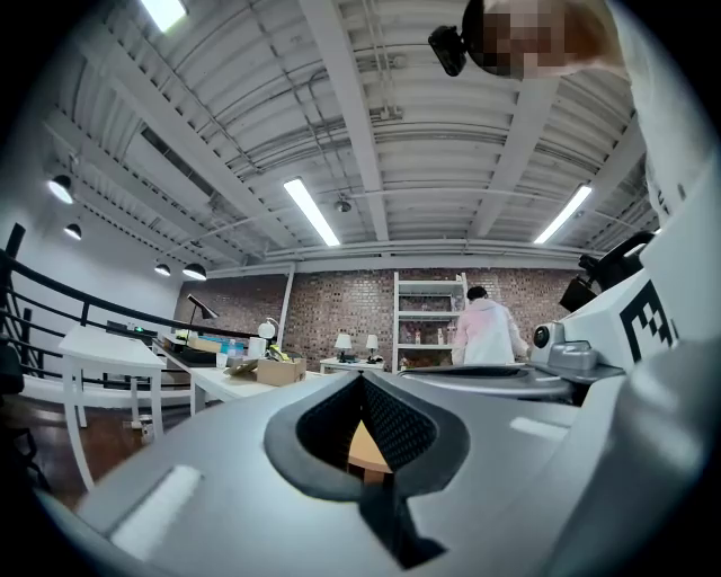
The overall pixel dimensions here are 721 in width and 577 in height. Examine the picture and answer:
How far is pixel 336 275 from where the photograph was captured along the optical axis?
3.30 m

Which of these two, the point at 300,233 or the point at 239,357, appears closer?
the point at 239,357

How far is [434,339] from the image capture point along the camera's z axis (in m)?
2.49

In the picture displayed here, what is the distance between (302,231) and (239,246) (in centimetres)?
193.4

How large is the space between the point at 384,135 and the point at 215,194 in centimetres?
261.8

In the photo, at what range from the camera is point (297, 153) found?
161.2 centimetres

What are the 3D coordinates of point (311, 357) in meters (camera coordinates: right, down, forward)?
(-0.840, 1.263, 2.887)

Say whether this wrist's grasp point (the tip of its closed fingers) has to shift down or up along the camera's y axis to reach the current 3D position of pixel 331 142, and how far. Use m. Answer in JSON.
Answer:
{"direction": "up", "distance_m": 1.622}

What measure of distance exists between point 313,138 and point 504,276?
3567 millimetres

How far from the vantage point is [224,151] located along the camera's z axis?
4.666 feet

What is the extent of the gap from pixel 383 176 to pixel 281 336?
3156mm

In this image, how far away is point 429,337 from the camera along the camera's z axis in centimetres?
252.0

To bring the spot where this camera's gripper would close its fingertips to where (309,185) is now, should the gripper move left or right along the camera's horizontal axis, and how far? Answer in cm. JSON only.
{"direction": "left", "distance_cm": 67.8}

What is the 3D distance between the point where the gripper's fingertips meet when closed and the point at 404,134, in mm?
2095

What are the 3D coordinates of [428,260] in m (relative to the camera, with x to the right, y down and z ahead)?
(1.286, -0.497, 2.936)

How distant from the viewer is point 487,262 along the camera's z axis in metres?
2.65

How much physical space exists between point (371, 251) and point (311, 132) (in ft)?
6.47

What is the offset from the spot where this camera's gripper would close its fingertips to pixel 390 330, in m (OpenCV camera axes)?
(0.529, 0.656, 2.630)

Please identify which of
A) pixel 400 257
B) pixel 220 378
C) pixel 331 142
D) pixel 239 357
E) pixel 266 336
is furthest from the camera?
pixel 400 257

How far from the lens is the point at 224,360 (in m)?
0.86

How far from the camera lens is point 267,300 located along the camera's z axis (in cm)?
350.6

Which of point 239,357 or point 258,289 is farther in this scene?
point 258,289

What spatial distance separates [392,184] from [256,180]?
1886 mm

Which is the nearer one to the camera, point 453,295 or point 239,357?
point 239,357

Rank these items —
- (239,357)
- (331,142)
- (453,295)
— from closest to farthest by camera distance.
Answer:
(239,357) → (331,142) → (453,295)

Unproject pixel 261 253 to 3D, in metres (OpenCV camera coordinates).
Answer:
(-2.161, -0.793, 3.490)

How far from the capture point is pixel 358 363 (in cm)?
208.8
